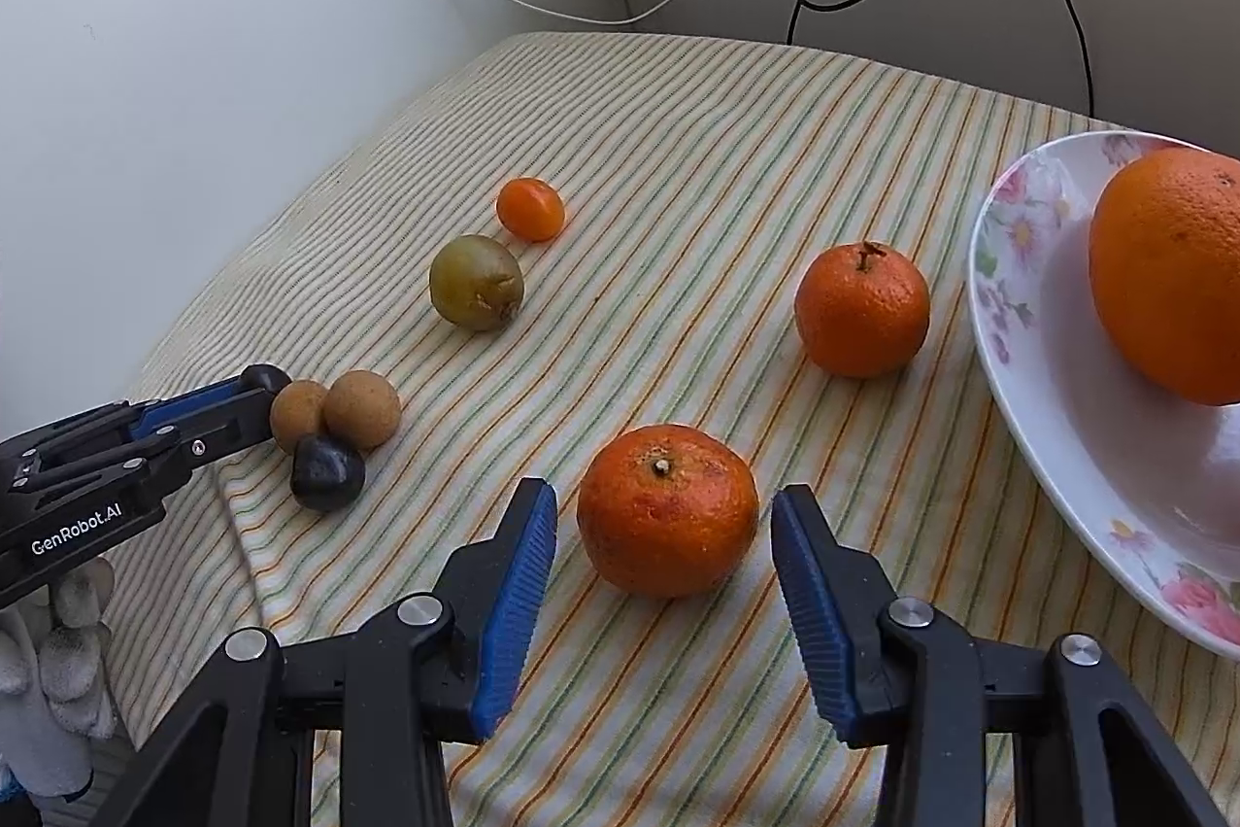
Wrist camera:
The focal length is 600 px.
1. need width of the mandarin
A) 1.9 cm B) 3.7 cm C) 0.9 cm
B) 3.7 cm
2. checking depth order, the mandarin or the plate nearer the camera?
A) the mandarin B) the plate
A) the mandarin
